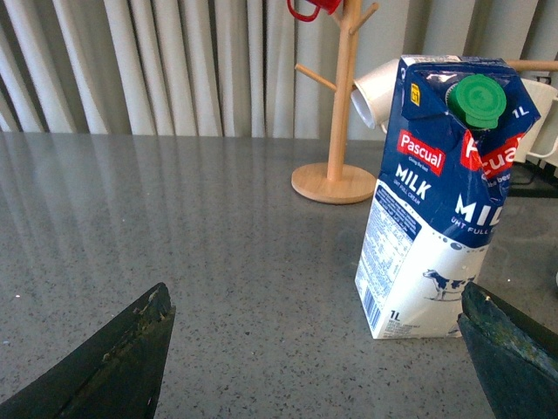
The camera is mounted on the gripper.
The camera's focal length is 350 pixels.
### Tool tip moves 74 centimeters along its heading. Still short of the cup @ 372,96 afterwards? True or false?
False

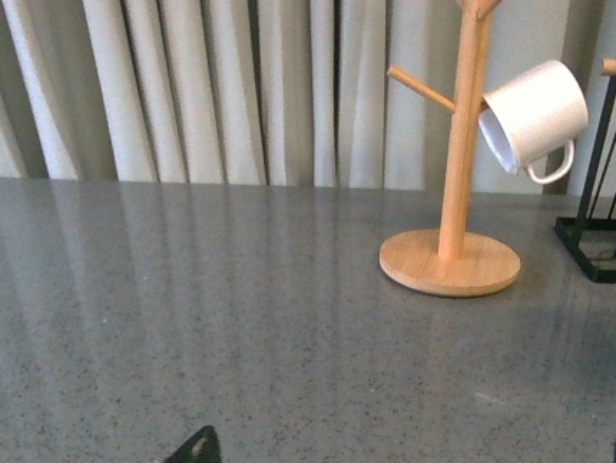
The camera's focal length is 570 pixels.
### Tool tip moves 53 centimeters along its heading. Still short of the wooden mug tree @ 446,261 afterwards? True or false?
False

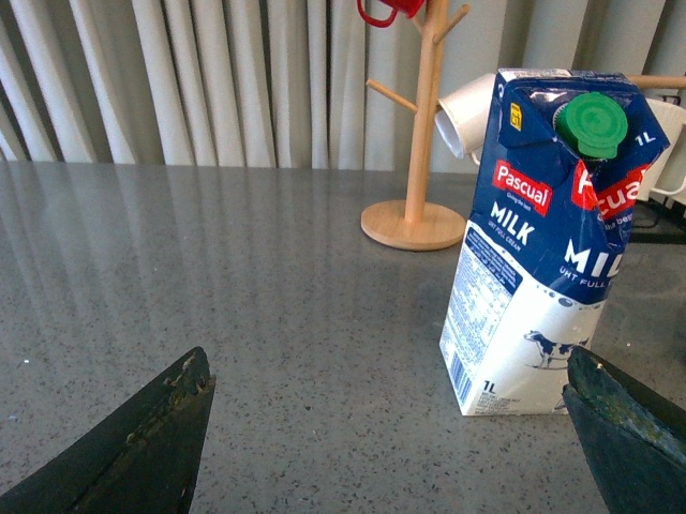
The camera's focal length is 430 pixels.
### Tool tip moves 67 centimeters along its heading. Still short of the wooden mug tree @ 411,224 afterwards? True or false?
False

